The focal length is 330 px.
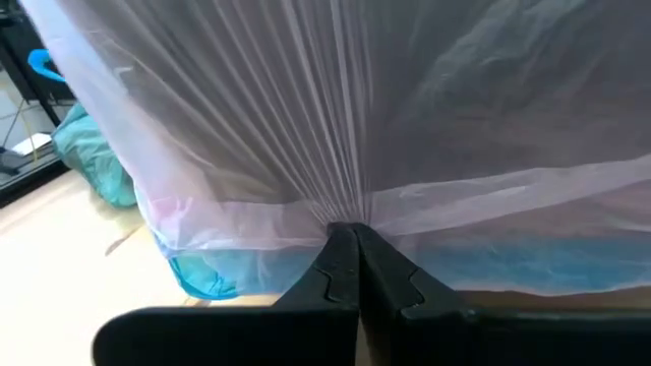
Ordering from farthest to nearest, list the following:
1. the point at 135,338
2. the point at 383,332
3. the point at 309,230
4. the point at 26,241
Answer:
the point at 26,241 > the point at 309,230 > the point at 383,332 > the point at 135,338

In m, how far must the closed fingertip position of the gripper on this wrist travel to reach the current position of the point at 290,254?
0.03

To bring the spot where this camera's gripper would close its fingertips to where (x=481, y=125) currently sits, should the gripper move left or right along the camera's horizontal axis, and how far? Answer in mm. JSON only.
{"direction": "right", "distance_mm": 42}

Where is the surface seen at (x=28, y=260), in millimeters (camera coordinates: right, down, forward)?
(-283, 70, 308)

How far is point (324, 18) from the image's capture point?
9.8 cm

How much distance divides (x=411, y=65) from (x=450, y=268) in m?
0.08

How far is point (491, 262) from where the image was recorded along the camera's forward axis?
0.13m

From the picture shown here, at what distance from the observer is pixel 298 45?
3.94 inches

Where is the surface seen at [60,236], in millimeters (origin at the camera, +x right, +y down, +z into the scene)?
(-275, 51, 334)

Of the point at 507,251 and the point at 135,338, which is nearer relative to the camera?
the point at 135,338

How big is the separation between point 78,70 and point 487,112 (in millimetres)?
134

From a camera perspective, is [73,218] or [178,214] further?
[73,218]

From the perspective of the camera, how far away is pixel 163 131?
113 mm

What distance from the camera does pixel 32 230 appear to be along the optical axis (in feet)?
1.15

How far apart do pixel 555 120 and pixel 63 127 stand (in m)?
0.51

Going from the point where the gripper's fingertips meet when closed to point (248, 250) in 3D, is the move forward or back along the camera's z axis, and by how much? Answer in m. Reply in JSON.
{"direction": "forward", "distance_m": 0.023}

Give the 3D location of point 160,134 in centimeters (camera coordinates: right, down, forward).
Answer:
(-5.8, -1.8, 11.3)

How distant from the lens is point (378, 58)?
0.345 feet

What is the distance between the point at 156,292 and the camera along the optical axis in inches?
9.92

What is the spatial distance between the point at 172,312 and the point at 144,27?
98 millimetres

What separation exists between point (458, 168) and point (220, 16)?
93 mm

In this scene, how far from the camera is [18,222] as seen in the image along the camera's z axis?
36.8 centimetres

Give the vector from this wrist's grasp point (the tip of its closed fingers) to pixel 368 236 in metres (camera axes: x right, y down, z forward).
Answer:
(0.002, -0.005, -0.014)

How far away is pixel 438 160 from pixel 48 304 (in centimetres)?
31.3

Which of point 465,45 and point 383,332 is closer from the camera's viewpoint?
point 383,332

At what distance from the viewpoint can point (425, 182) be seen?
122mm

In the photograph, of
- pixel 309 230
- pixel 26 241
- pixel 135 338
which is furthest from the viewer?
pixel 26 241
